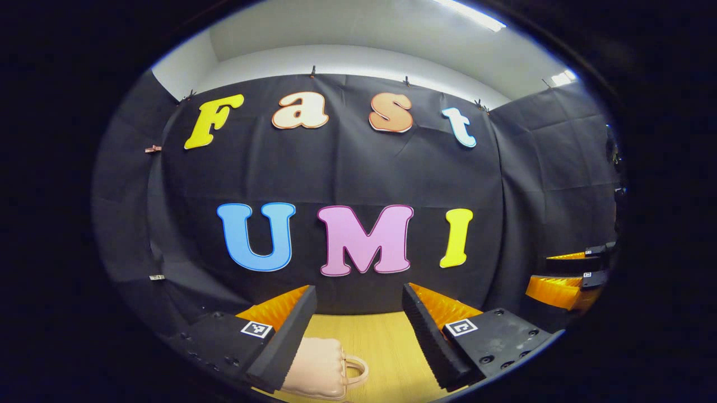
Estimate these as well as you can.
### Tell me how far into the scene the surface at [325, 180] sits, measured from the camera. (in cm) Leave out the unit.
55.3

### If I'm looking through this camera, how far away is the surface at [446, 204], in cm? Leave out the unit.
61.0

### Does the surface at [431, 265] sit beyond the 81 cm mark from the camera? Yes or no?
No.

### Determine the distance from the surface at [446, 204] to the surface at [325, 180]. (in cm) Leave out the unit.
44.4

